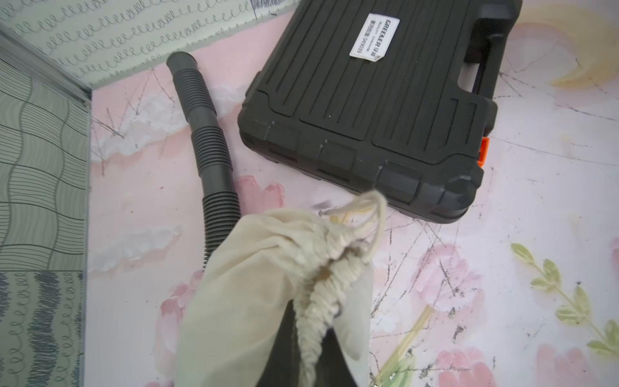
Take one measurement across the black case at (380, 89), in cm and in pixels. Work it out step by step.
Physical span ≈ 26.9 cm
Edges: (266, 63), (495, 115)
Span in pixels = √((495 − 266)² + (115 − 63)²) = 235 px
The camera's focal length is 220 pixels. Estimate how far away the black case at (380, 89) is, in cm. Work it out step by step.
Depth = focal length × physical span ÷ span in pixels = 220 × 26.9 ÷ 235 = 25.2 cm
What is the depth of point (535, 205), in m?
0.260
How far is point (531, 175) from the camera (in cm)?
27.0
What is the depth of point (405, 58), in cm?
25.3
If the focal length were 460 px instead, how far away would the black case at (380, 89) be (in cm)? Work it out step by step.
Depth = focal length × physical span ÷ span in pixels = 460 × 26.9 ÷ 235 = 52.7 cm
